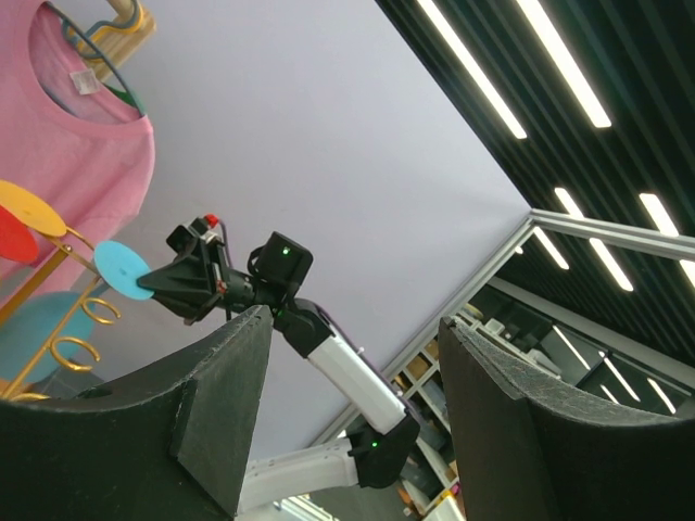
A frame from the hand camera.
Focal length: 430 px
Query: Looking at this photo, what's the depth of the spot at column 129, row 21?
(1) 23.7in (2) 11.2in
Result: (1) 23.7in
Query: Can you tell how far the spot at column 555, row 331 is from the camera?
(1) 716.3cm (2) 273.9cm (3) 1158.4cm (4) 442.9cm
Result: (4) 442.9cm
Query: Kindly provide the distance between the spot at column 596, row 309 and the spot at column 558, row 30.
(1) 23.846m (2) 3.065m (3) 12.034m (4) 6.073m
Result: (2) 3.065m
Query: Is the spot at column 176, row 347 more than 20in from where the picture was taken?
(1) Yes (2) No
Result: (1) Yes
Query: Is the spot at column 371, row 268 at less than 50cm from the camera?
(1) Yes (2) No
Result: (2) No
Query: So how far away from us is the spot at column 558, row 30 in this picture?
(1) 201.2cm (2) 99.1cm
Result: (1) 201.2cm
